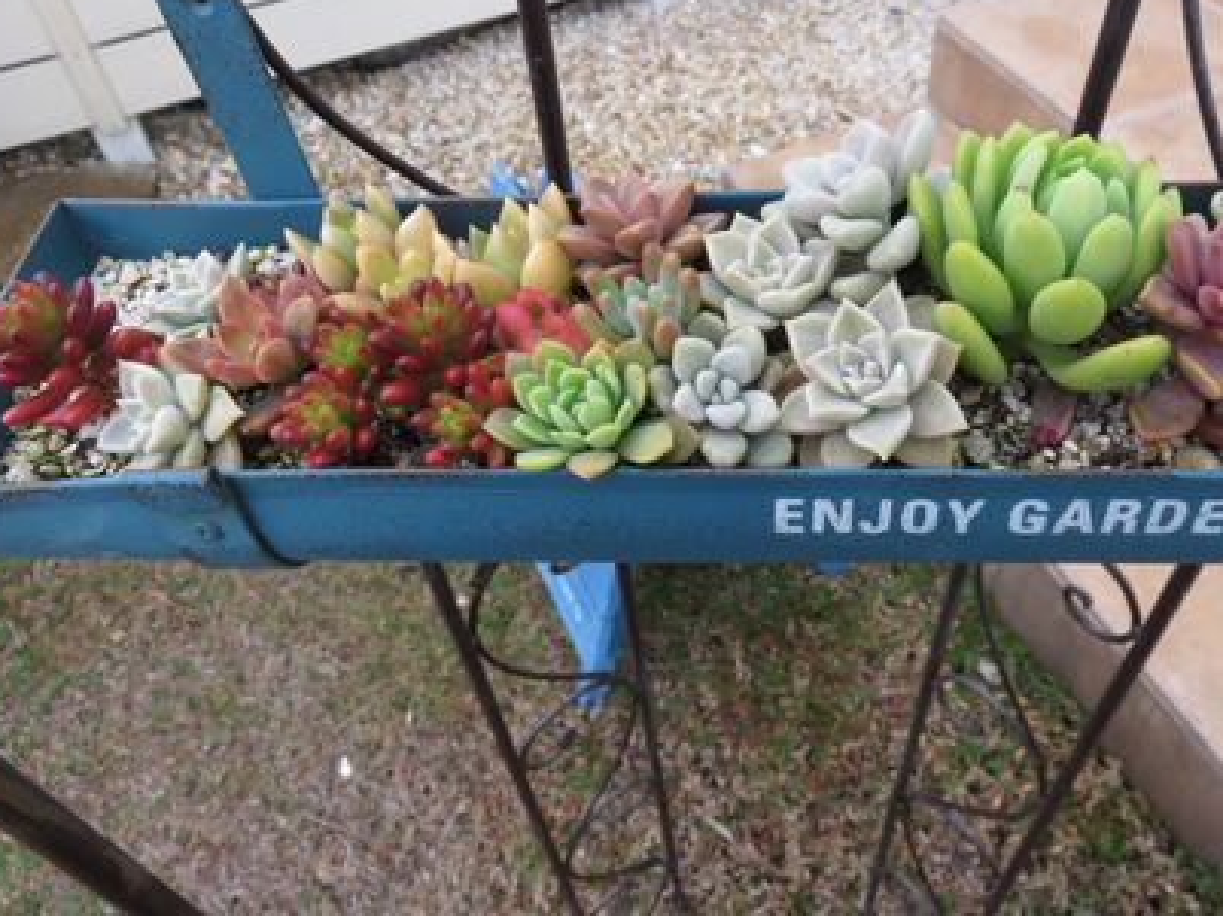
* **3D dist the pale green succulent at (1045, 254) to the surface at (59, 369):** 328 mm
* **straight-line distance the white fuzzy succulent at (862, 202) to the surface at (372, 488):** 187 mm
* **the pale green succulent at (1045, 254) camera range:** 438 mm
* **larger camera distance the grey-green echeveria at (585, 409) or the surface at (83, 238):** the surface at (83, 238)
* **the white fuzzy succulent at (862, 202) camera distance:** 465 mm
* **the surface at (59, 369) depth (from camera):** 465 mm
